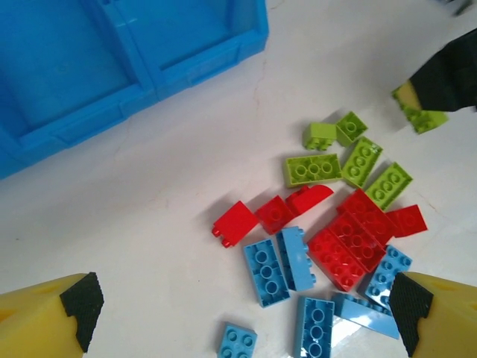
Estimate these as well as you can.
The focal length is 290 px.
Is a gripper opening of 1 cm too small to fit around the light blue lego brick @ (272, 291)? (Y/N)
Y
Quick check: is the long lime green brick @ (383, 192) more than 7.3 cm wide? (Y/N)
N
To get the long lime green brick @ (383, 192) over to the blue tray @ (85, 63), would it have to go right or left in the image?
left
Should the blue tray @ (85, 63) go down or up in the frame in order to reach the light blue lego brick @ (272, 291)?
down
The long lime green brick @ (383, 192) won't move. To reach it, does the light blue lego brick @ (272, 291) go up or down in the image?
up
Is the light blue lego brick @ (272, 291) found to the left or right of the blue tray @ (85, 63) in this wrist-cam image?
right
